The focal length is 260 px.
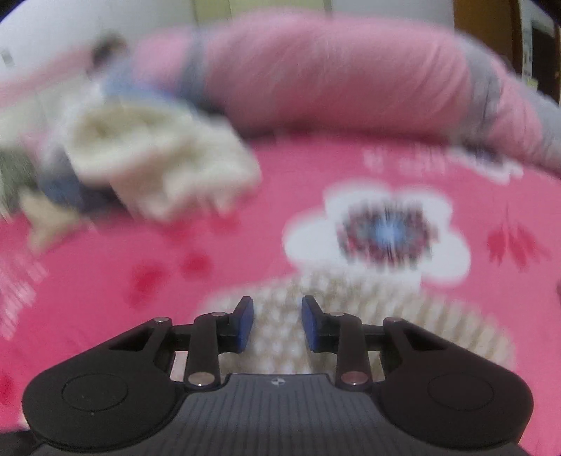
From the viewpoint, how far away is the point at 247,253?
33.9cm

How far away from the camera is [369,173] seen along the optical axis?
44.0 centimetres

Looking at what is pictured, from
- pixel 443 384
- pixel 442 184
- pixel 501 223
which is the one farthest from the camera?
pixel 442 184

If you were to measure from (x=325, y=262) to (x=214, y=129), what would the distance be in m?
0.311

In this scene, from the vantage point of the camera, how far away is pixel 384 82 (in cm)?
40.5

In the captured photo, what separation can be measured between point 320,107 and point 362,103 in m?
0.089

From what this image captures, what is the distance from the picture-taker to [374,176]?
433 mm

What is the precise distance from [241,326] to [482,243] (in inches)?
14.39

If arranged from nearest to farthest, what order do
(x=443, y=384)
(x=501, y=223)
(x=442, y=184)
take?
(x=443, y=384)
(x=501, y=223)
(x=442, y=184)

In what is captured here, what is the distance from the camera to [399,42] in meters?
0.358

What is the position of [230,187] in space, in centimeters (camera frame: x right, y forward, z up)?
(-8.2, 40.5, 8.9)

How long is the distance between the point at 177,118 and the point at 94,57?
1102 mm

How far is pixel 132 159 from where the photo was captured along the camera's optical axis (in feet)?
1.168

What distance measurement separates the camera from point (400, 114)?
0.454 m

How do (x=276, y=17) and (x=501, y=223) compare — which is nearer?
(x=501, y=223)

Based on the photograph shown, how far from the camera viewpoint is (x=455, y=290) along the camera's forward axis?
0.255 metres

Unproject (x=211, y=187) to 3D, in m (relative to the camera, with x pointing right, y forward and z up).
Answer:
(-0.111, 0.396, 0.088)

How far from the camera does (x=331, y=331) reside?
9.0 centimetres

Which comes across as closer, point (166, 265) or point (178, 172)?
point (166, 265)

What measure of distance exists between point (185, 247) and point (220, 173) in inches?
5.21

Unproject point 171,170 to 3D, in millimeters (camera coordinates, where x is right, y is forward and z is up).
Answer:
(-186, 400, 123)

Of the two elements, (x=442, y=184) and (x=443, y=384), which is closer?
(x=443, y=384)

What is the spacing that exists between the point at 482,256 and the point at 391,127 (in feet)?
1.122
